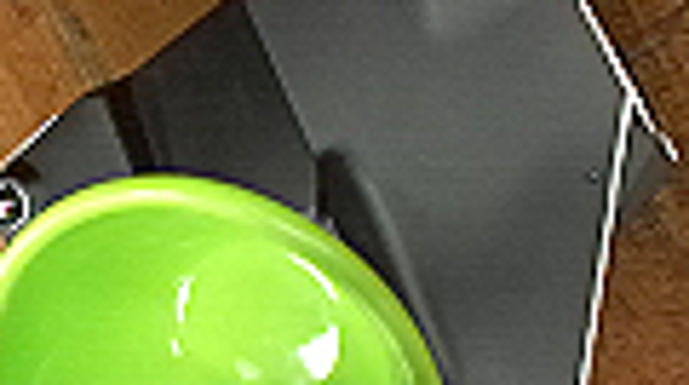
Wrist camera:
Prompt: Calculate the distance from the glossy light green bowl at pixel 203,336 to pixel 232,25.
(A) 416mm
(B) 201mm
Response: A

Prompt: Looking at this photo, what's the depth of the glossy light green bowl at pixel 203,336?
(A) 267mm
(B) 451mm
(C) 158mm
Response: C

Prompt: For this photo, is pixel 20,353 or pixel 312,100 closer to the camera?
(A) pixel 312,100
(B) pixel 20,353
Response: B

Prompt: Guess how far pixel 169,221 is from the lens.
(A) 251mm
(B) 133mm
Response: B

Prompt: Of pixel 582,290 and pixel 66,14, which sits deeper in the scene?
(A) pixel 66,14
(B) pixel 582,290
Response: A

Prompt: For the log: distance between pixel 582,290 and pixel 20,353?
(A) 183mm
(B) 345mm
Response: B

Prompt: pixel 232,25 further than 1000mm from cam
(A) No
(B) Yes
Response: A

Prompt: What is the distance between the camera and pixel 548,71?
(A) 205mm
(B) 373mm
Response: B

